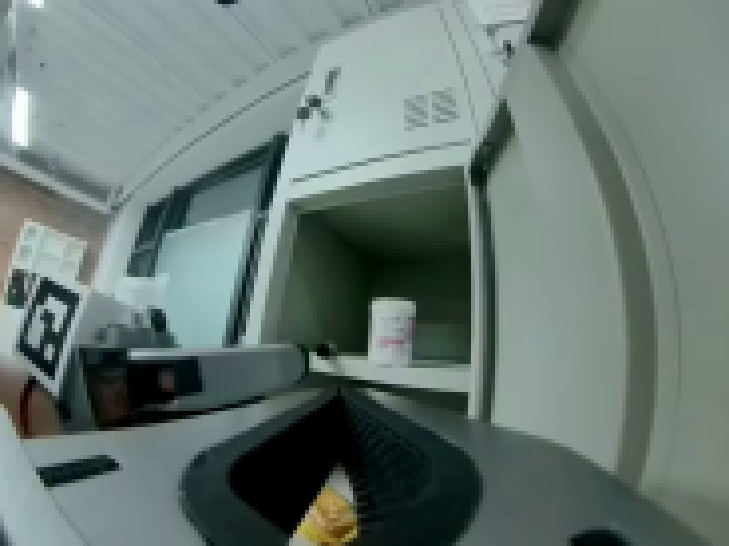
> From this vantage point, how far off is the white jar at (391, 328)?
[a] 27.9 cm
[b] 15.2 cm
a
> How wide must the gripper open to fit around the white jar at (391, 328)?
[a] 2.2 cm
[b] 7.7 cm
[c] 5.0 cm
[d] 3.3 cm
c
